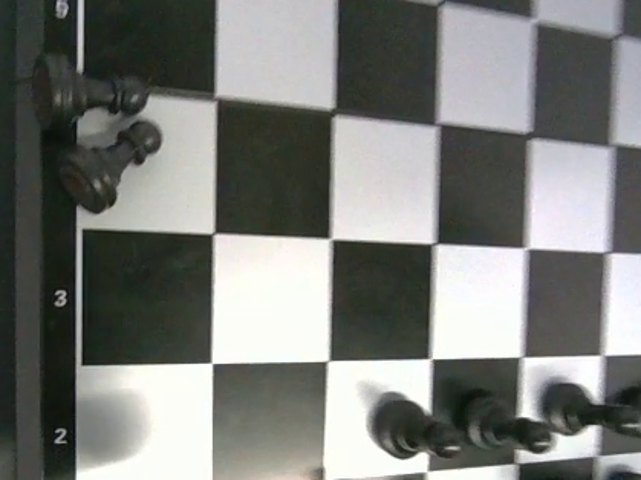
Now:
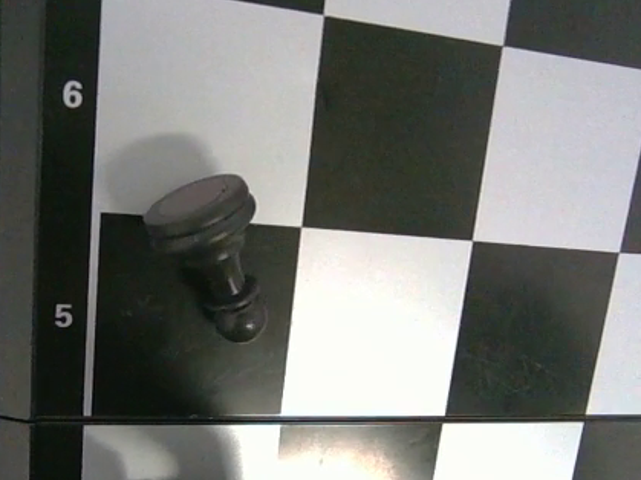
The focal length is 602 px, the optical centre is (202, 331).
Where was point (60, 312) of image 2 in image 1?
[59, 5]
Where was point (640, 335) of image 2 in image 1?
[467, 66]
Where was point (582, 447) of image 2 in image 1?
[440, 147]
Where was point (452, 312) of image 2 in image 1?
[329, 34]
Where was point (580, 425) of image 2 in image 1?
[436, 130]
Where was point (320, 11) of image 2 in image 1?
out of view
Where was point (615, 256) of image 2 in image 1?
[439, 6]
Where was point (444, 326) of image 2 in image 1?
[325, 43]
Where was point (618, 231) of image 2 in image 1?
out of view
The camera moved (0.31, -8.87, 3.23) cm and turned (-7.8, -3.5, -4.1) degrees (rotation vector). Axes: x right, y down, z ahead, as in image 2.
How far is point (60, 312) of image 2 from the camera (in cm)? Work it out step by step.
In image 1: (59, 5)
Lens distortion: small
With the camera's turn undone = (59, 5) rotated by (7.8, 3.5, 4.1) degrees = (115, -114)
Parallax in y = -114 - 312 = -426 px
Pixels from centre = -114 - 331 = -445 px
Depth = (focal length × move down - pixels from centre × move ahead) / parallax = (602 × (-8.87) - (-445) × 3.23) / (-426) = (-5339.74 - (-1437.35)) / (-426) = -3902.39 / (-426) = 9.2 cm
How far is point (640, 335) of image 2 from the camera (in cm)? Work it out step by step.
In image 1: (467, 66)
Lens distortion: too large to triangulate
Estimated depth ≈ 11.5 cm
